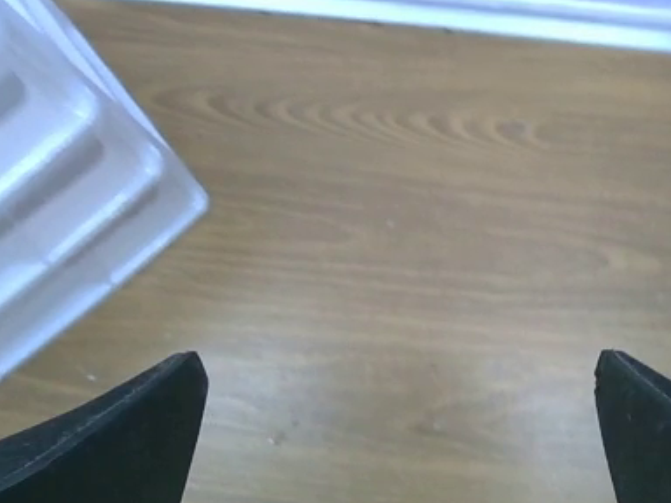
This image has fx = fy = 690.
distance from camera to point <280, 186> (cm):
42.6
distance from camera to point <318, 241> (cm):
41.4
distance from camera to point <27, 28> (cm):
26.4
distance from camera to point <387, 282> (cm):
40.2
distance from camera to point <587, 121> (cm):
40.4
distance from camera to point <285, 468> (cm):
38.9
